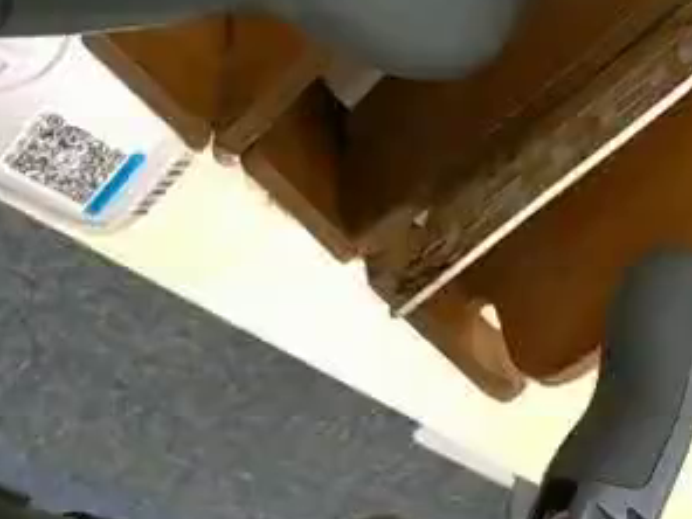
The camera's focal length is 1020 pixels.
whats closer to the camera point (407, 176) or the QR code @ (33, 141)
point (407, 176)
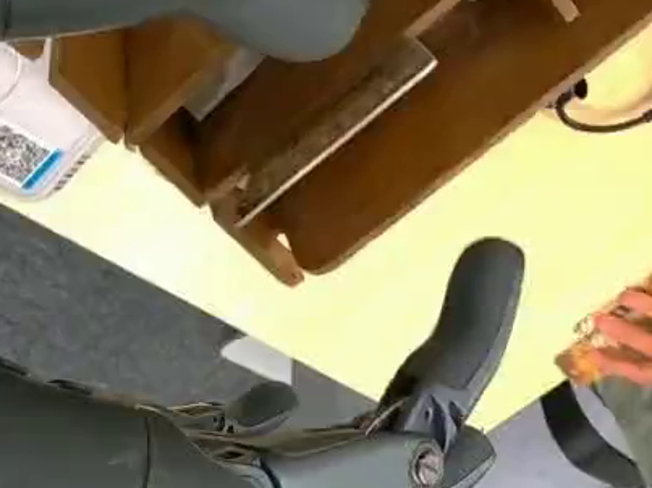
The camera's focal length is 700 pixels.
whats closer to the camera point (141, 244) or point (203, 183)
point (203, 183)
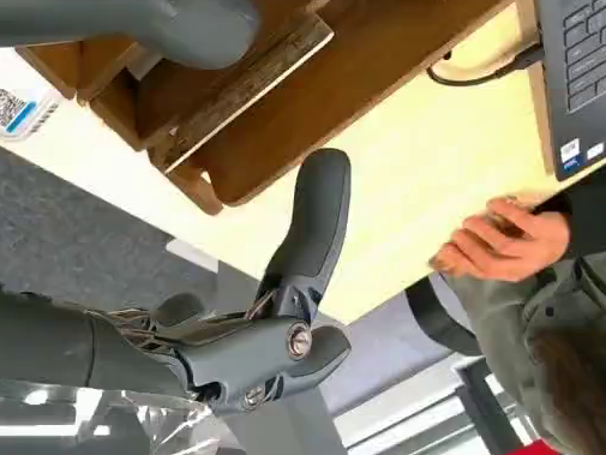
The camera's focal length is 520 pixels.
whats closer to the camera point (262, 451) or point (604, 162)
point (604, 162)
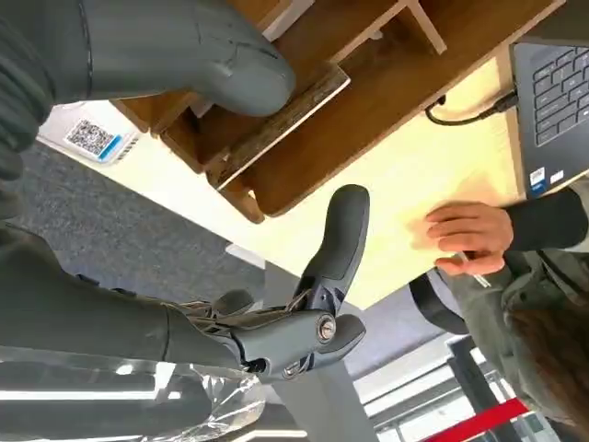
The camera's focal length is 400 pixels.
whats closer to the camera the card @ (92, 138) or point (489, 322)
card @ (92, 138)
